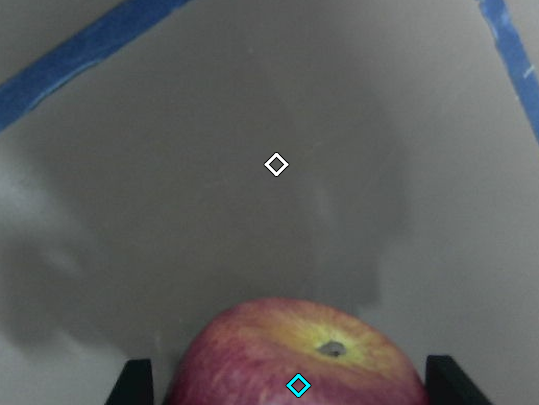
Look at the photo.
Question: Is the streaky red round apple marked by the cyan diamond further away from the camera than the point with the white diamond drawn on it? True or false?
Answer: False

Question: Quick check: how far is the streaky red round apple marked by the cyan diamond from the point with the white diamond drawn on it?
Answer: About 2.9 inches

